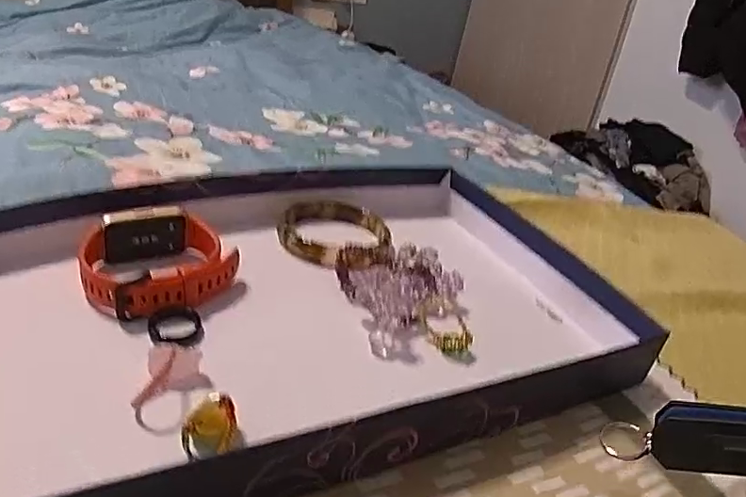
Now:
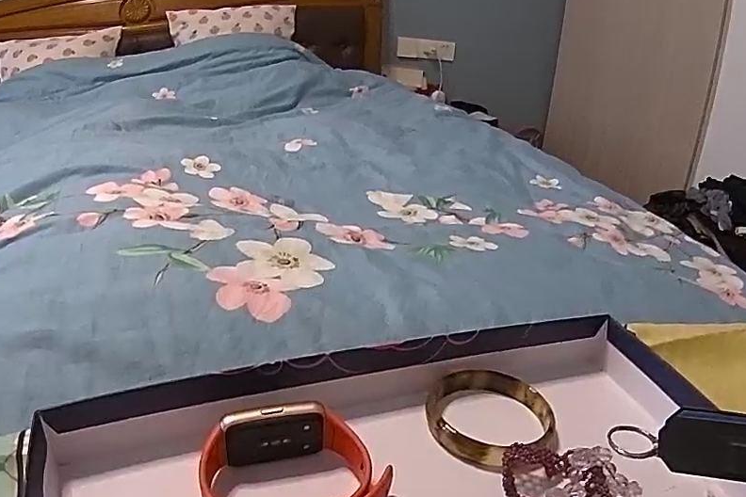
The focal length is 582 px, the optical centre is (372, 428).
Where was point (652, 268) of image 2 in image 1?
[530, 177]
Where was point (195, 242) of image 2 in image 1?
[96, 138]
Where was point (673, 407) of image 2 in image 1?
[507, 237]
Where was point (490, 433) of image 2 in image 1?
[333, 246]
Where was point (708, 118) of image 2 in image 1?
[615, 64]
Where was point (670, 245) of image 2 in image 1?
[554, 163]
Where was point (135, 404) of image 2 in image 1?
[32, 215]
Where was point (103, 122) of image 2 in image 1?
[18, 51]
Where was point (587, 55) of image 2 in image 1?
[500, 2]
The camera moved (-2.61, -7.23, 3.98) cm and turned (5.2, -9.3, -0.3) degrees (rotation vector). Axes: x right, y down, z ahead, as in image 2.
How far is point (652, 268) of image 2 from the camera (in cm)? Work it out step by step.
Same point in image 1: (530, 177)
Lens distortion: too large to triangulate
Depth by eye ≈ 68.2 cm
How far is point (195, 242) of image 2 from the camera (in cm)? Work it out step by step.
Same point in image 1: (96, 138)
Lens distortion: too large to triangulate
Depth by eye ≈ 51.1 cm
